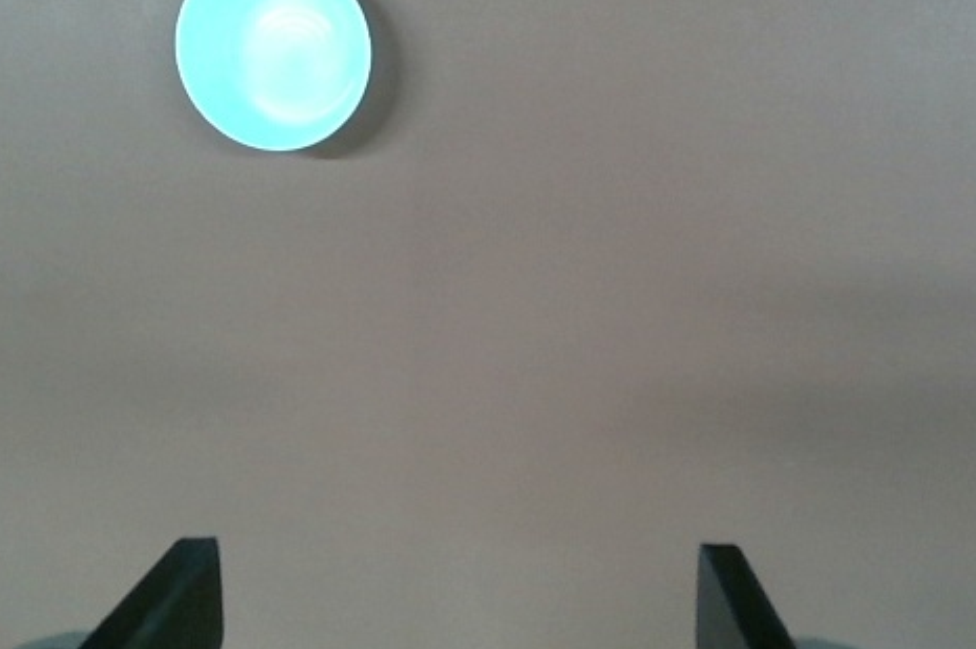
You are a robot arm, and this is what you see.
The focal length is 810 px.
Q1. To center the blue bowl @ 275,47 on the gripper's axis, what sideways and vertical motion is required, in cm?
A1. left: 14.3; up: 15.9

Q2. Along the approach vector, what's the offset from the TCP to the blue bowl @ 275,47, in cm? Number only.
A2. 37.8

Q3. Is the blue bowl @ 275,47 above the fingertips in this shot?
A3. yes

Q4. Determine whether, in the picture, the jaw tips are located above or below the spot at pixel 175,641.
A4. above

